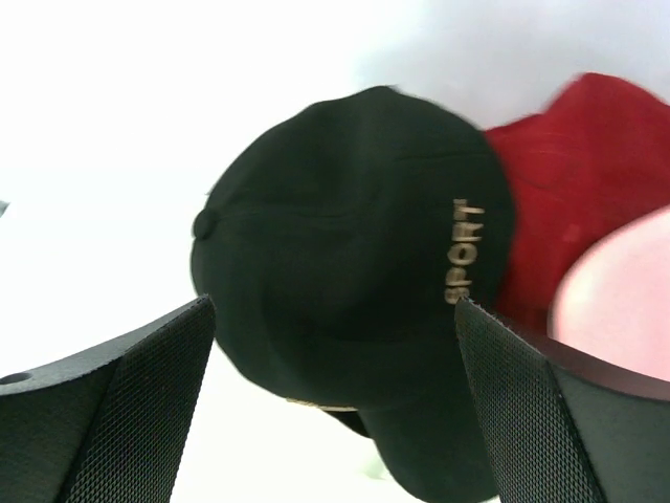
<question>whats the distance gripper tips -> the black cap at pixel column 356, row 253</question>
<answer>That's about 0.037 metres.</answer>
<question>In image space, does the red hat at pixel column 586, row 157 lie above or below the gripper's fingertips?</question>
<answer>In the image, the red hat at pixel column 586, row 157 is above the gripper's fingertips.</answer>
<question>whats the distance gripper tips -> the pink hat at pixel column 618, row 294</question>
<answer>That's about 0.150 metres.</answer>
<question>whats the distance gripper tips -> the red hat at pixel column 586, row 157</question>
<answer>That's about 0.141 metres.</answer>
